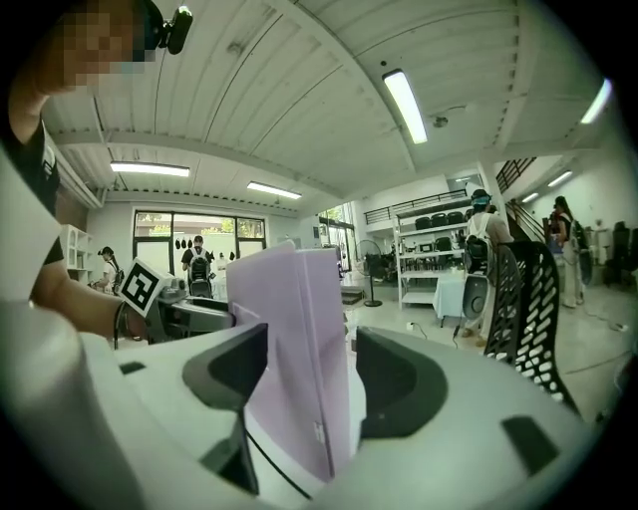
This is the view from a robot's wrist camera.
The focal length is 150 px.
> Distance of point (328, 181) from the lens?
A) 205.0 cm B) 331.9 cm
B
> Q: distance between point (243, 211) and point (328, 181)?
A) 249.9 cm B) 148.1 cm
A
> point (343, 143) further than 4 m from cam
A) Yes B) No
B
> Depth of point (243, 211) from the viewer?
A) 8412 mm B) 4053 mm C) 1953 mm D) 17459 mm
B
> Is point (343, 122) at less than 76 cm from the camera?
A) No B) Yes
A
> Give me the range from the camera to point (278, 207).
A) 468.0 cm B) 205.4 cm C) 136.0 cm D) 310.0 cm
A
